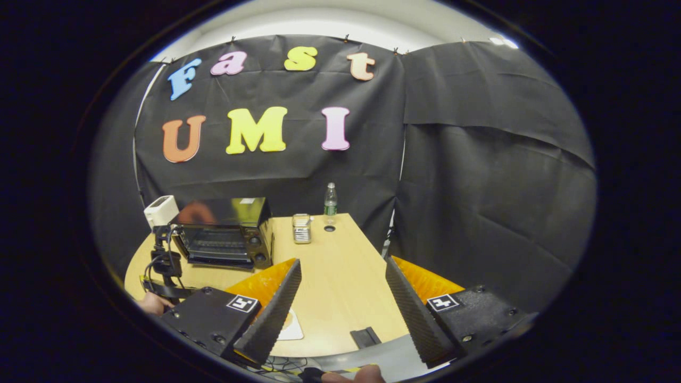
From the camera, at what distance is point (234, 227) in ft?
1.372

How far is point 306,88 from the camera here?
0.839 metres

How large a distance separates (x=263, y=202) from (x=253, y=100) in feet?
2.343

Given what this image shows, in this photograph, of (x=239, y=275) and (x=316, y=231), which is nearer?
(x=239, y=275)

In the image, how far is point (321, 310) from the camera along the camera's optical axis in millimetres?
355

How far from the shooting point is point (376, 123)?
1.015 meters

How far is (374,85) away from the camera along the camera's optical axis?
36.01 inches

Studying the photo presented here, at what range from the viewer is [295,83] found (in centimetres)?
80.3

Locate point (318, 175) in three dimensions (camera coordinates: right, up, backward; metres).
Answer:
(-0.136, 0.134, -1.027)

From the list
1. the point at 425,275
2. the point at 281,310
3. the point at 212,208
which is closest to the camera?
the point at 281,310

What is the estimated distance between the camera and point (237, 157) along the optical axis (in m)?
0.843

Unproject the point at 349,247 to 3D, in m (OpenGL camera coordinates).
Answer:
(0.032, -0.239, -0.651)

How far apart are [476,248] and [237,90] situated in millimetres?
1596

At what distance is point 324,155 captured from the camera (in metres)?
1.003

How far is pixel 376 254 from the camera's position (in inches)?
24.08

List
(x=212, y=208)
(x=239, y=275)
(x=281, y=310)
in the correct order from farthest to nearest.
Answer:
(x=212, y=208) → (x=239, y=275) → (x=281, y=310)

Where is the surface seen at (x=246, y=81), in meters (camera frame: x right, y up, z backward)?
(-0.571, 0.777, -0.677)

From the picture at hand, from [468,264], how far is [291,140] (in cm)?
122.6

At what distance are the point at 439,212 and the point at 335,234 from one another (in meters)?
0.573

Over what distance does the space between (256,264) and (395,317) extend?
472 mm

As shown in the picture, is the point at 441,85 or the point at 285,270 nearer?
the point at 285,270

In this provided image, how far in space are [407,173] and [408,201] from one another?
0.714ft

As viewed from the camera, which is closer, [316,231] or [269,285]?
[269,285]
